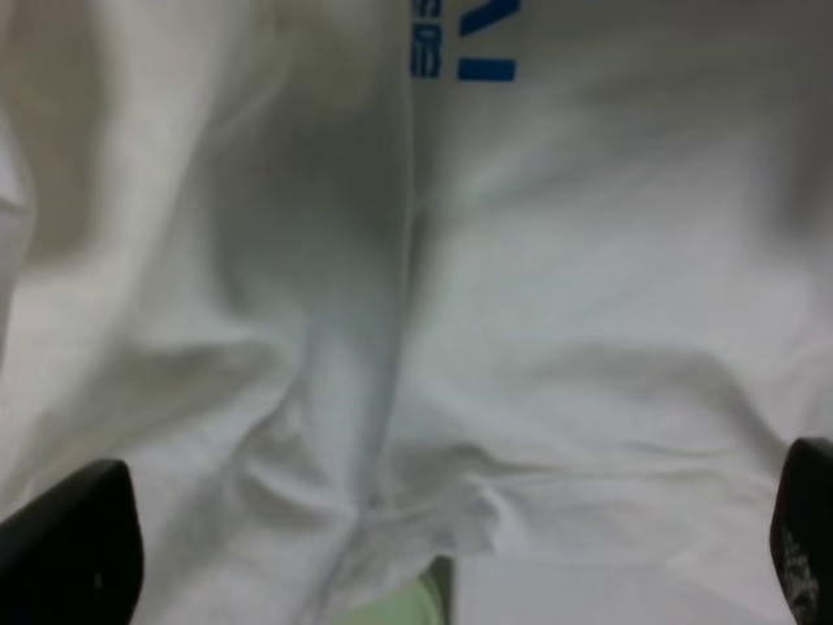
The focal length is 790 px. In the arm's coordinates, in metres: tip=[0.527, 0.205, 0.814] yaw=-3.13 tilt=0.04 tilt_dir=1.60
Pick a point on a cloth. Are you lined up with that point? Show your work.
Cloth: pixel (492, 300)
Where the gripper would land: (435, 303)
Gap right in the picture ≈ 0.014 m
Gap up in the picture ≈ 0.001 m
Picture right, in the arm's axes = (cos(yaw), sin(yaw)) = (cos(-3.13), sin(-3.13)) = (-1.000, -0.012)
Picture up, in the arm's axes = (-sin(yaw), cos(yaw)) = (0.012, -1.000)
Move = gap right × picture right + gap up × picture up = 0.014 × (-1.000, -0.012) + 0.001 × (0.012, -1.000) = (-0.014, -0.001) m
Goal = tip + move = (0.527, 0.205) + (-0.014, -0.001) = (0.513, 0.204) m
Distance to move = √((-0.014)² + (-0.001)²) = 0.014 m
Lined up (within 0.02 m)? 0.014 < 0.02, so yes
